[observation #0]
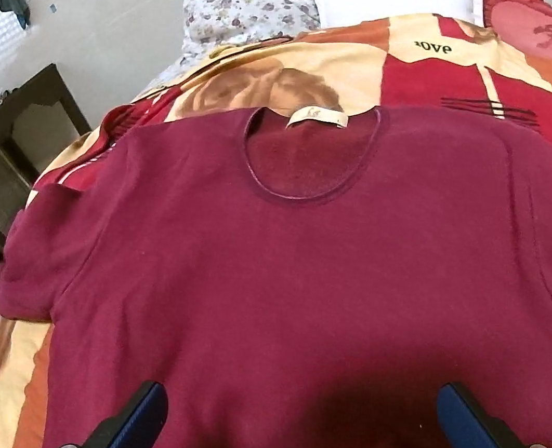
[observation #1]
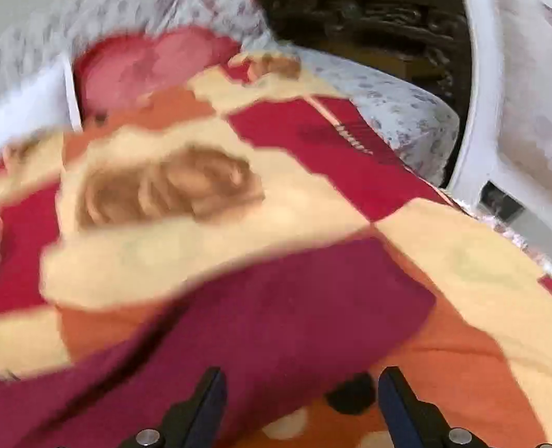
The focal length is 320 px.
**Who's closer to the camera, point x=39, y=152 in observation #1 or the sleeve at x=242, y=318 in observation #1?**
The sleeve at x=242, y=318 in observation #1.

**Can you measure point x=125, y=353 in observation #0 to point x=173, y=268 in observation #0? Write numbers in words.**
Six centimetres.

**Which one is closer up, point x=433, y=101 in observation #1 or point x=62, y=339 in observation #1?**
Point x=62, y=339 in observation #1.

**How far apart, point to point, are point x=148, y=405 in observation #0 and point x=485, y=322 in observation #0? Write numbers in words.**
Fourteen centimetres.

